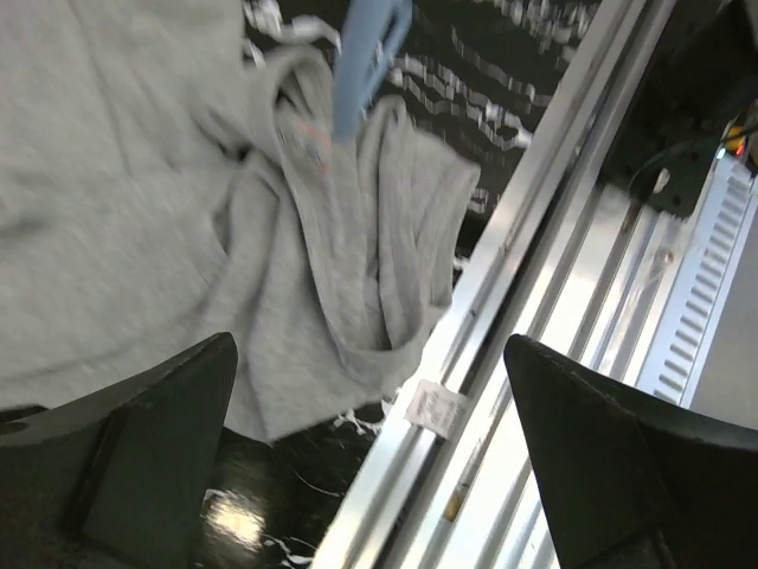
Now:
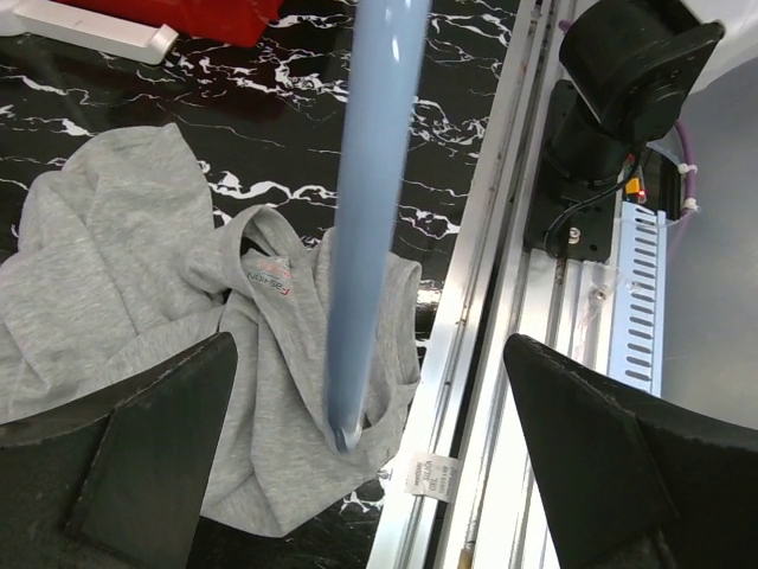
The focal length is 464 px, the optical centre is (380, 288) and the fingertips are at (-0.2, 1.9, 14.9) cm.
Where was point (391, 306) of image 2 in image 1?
[439, 213]
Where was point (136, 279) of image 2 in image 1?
[135, 104]
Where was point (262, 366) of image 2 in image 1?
[277, 250]
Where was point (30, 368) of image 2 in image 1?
out of view
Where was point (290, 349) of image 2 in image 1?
[315, 236]
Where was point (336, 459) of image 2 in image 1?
[343, 373]
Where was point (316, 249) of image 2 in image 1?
[365, 123]
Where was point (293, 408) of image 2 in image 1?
[304, 306]
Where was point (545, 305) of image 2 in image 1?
[604, 253]
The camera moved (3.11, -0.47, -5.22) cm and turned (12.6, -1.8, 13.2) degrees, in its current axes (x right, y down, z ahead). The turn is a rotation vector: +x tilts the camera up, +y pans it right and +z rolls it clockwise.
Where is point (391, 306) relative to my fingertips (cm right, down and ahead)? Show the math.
In image 1: (439, 213)
Lens distortion: small
Corrected for the turn = (439, 213) rotated by (-12.6, 1.8, -13.2) degrees = (446, 302)
Disparity in x = 446 - 391 = 55 px
Pixels from centre = 446 - 380 = 66 px
Depth = (focal length · move right - pixels from centre · move ahead) / disparity = (464 · 3.11 - 66 · (-5.22)) / 55 = (1443.04 - (-344.52)) / 55 = 1787.56 / 55 = 32.5 cm
Right of the camera = (x - centre x) · depth / focal length = (391 - 380) · 32.5 / 464 = 0.8 cm
Down from the camera = (y - centre y) · depth / focal length = (306 - 288) · 32.5 / 464 = 1.3 cm
Offset = (right, down, depth) - fingertips = (0.8, 1.3, 32.5) - (-0.2, 1.9, 14.9) = (1.0, -0.6, 17.6) cm
Between the fingers? no
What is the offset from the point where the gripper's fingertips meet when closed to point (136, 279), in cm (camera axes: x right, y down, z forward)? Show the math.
In image 1: (135, 104)
Lens distortion: small
Corrected for the turn = (135, 104) rotated by (-12.6, 1.8, -13.2) degrees = (142, 269)
Disparity in y = 269 - 279 = -10 px
Pixels from centre = 269 - 288 = -19 px
Depth = (focal length · move down - pixels from centre · move ahead) / disparity = (464 · (-0.47) - (-19) · (-5.22)) / (-10) = (-218.08 - 99.18) / (-10) = -317.26 / (-10) = 31.7 cm
Right of the camera ≈ -16.8 cm
Down from the camera ≈ -0.7 cm
Offset = (right, down, depth) - fingertips = (-16.8, -0.7, 31.7) - (-0.2, 1.9, 14.9) = (-16.6, -2.6, 16.8) cm
Between the fingers? no
